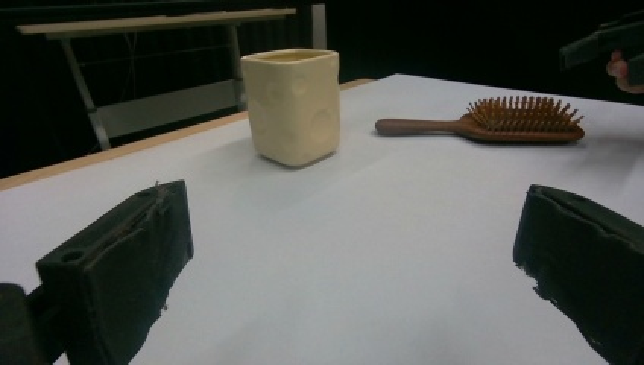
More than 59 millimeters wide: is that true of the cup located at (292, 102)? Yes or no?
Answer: yes
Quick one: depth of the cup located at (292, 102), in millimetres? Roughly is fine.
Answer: 315 millimeters
